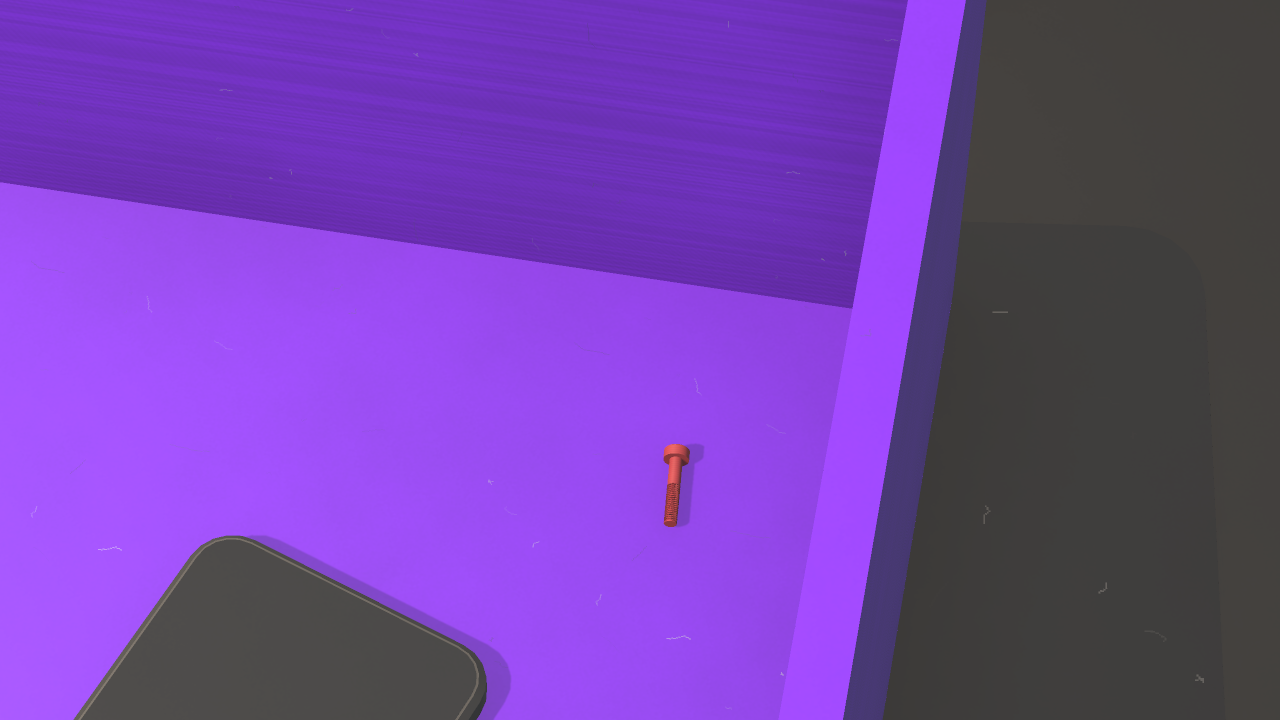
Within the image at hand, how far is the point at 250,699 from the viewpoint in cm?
88.7

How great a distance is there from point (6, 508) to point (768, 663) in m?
0.170

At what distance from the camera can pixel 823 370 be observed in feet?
3.085

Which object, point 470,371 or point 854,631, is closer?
point 854,631

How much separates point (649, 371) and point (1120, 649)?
0.402ft

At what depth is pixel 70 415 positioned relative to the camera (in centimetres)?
93.4

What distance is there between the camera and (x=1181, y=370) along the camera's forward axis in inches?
37.16

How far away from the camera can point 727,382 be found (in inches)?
36.95

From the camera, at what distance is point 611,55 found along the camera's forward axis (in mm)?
884

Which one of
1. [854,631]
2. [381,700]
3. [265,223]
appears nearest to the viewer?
[854,631]

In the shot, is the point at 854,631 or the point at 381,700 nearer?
the point at 854,631

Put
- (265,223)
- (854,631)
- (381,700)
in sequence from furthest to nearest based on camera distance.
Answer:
(265,223) > (381,700) > (854,631)

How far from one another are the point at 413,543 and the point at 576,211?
0.273 feet

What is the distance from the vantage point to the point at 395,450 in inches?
36.57

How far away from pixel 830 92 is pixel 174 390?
0.166 metres

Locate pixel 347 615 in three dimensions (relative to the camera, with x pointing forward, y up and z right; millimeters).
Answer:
(897, -54, -62)

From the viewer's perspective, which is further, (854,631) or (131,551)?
(131,551)

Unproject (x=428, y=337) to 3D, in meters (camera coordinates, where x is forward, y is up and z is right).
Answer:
(0.945, 0.005, -0.047)

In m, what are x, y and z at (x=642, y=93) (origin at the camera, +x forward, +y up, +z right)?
(0.894, 0.057, 0.001)

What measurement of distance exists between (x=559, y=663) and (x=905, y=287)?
0.755ft

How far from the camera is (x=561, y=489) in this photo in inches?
36.36

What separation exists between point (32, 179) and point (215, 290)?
52 mm

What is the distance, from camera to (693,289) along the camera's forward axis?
95.2cm
